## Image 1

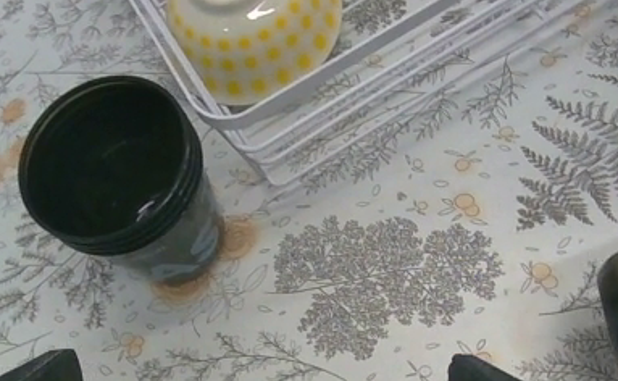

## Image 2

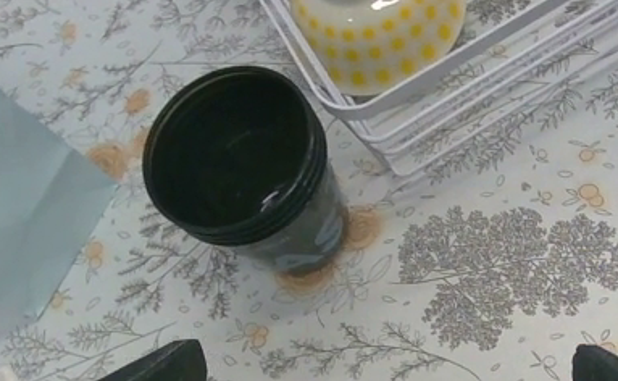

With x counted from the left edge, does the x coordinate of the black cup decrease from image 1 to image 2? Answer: No.
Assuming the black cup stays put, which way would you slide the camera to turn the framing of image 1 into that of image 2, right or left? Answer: Left.
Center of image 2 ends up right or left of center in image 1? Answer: Left.
